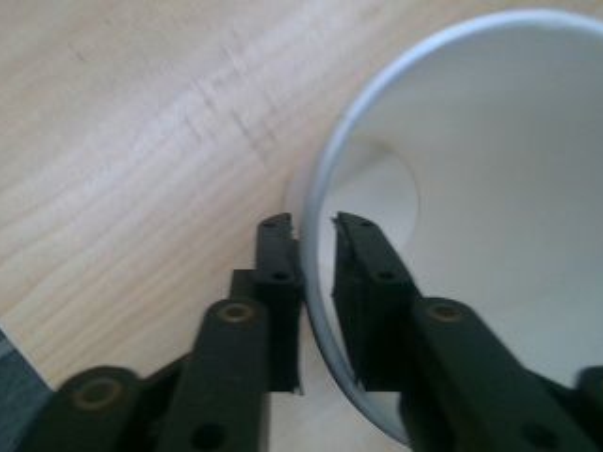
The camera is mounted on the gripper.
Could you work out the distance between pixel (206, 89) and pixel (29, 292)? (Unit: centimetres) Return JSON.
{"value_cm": 12.4}
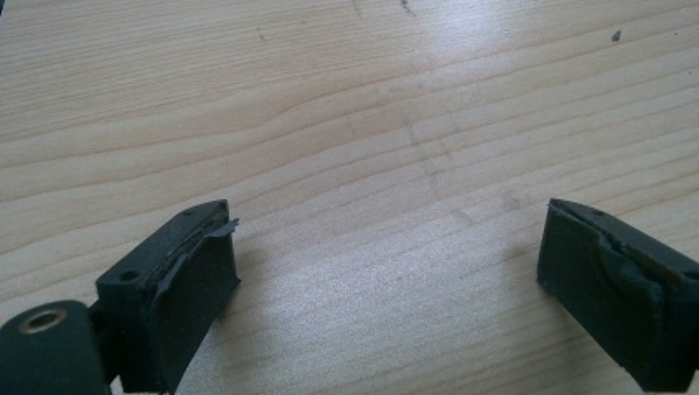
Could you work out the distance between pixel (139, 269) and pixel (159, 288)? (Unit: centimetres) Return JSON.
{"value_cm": 0.5}
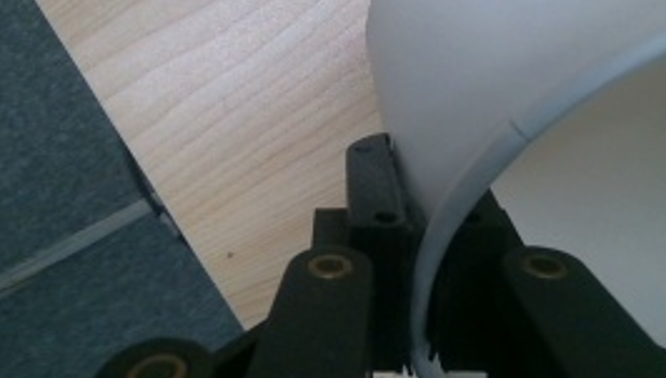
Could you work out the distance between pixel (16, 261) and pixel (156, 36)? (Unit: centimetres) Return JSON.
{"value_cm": 110.5}
